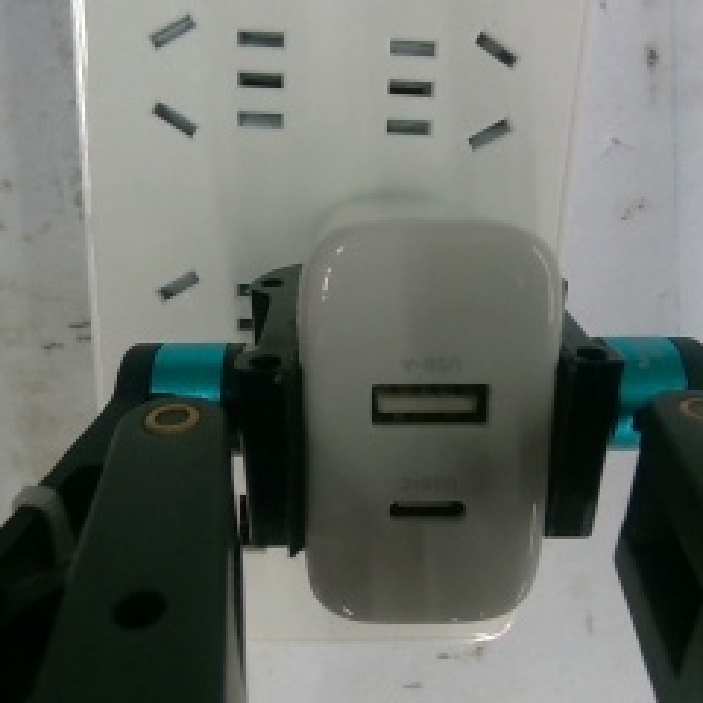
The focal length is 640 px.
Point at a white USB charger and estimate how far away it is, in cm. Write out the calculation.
Location: (423, 426)
Endpoints: (430, 218), (430, 622)
Size in pixels = 622 - 218 = 404 px
Actual size ≈ 4.3 cm
Depth = focal length · actual size / size in pixels = 640 · 4.3 / 404 = 6.8 cm
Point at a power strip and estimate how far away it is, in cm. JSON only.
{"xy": [332, 133], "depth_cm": 10.9}
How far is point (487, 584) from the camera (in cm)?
6.8
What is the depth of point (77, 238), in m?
0.14
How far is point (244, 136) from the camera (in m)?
0.11
